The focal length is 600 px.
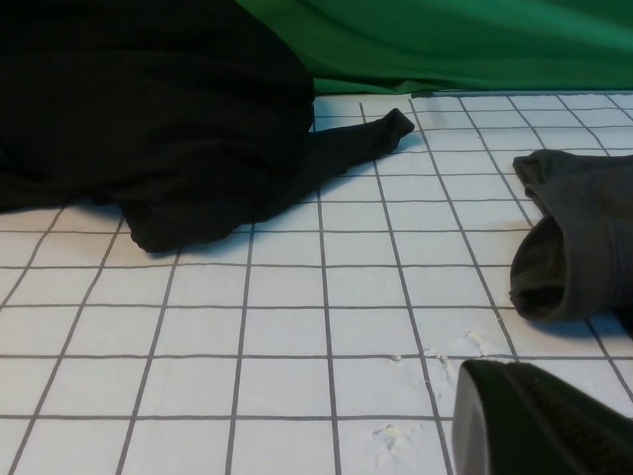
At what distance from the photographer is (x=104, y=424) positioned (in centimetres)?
27.3

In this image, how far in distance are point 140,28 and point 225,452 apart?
32.2 cm

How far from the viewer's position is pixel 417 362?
31.2 cm

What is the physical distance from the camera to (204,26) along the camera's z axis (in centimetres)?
45.0

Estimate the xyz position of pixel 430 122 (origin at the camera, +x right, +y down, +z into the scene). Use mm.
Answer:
(104, -106, 562)

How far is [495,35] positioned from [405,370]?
41.7cm

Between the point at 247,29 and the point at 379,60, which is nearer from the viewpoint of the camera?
the point at 247,29

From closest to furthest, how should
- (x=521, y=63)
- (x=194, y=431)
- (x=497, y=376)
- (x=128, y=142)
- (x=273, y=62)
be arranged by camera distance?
(x=497, y=376) < (x=194, y=431) < (x=128, y=142) < (x=273, y=62) < (x=521, y=63)

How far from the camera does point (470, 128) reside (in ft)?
1.807

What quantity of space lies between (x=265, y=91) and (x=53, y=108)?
15.2 cm

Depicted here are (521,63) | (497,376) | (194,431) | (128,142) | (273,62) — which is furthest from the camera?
(521,63)

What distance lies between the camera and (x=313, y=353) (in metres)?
0.315

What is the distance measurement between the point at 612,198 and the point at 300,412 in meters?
0.225

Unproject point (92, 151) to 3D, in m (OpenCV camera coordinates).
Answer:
(-0.150, -0.058, 0.395)

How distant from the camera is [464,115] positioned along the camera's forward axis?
57.3 cm

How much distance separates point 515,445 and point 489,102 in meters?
0.548

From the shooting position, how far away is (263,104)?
1.505 feet

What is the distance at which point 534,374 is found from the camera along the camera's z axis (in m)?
0.110

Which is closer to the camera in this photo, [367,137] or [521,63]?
[367,137]

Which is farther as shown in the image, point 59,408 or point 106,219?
point 106,219

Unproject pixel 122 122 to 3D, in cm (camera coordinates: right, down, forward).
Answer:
(-12.9, -7.7, 39.5)

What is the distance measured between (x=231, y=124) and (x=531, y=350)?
23.5 cm

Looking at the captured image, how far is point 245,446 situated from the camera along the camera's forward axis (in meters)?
0.266
